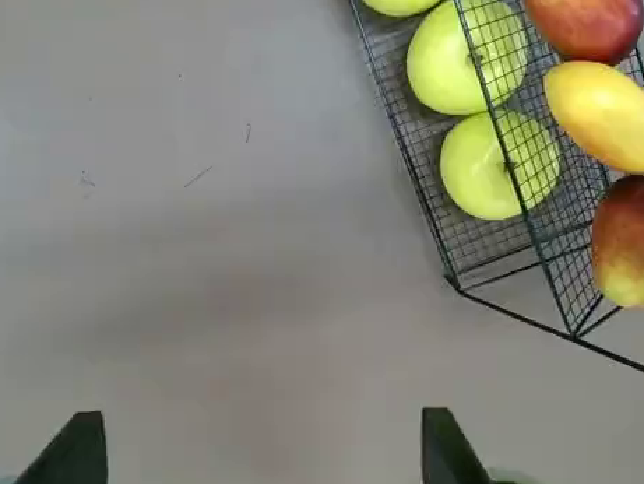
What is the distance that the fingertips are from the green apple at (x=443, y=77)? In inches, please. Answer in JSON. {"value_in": 16.2}
